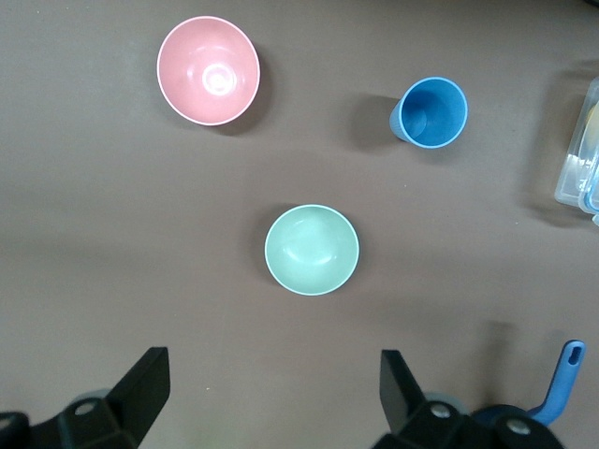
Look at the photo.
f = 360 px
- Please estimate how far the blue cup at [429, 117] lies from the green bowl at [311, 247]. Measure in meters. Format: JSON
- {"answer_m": 0.262}
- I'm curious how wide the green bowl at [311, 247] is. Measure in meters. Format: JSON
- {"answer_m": 0.138}
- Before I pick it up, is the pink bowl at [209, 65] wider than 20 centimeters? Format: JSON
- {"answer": false}
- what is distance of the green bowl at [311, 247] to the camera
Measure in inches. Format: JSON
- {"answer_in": 22.6}
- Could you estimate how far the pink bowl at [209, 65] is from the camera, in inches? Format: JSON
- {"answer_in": 20.1}
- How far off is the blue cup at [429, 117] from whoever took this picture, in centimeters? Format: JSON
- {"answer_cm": 52.7}
